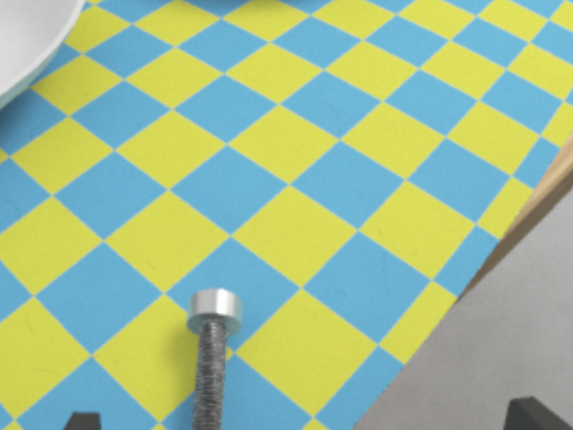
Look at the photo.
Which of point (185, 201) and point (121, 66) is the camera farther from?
Point (121, 66).
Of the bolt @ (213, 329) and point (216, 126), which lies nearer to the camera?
The bolt @ (213, 329).
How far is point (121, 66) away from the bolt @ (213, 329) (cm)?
About 13.6 centimetres.
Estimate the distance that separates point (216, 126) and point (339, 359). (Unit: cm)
About 10.1 centimetres.
